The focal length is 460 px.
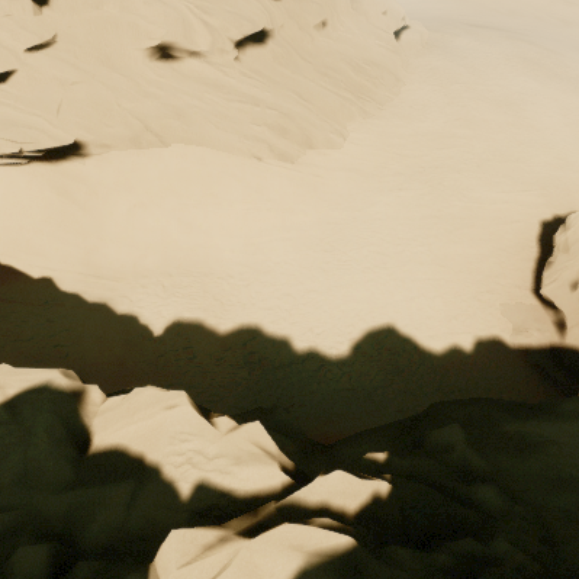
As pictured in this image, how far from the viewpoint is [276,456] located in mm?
7993

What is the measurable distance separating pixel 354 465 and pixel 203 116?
67.2 ft

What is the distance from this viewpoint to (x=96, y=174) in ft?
76.5

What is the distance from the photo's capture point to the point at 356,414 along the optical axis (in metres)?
20.0

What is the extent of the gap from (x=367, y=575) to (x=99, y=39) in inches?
954

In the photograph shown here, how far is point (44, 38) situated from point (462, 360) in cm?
2402

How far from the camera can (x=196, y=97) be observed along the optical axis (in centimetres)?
2443

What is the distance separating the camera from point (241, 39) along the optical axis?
25.3 meters

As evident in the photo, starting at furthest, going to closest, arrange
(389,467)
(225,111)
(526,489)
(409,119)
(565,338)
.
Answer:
(409,119)
(225,111)
(565,338)
(526,489)
(389,467)

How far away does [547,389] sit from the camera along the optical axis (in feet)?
71.4

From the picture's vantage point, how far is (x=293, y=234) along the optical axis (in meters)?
25.3

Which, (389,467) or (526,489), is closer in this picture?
(389,467)

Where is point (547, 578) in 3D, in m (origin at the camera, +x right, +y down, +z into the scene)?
(4.39, 4.87, 7.67)

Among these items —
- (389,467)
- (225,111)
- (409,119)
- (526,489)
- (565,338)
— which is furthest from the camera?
(409,119)

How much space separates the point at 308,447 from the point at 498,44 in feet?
151

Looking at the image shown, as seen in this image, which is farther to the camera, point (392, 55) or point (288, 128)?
point (392, 55)

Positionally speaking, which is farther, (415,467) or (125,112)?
(125,112)

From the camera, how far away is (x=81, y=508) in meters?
7.56

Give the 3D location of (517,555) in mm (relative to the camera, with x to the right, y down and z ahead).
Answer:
(3865, 4464, 7697)

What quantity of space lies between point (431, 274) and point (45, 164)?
1936 cm

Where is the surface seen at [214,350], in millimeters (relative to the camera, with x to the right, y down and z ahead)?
(-3248, 2660, 21808)

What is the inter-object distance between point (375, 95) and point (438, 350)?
1871 centimetres

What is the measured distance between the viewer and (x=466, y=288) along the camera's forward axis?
24.1m
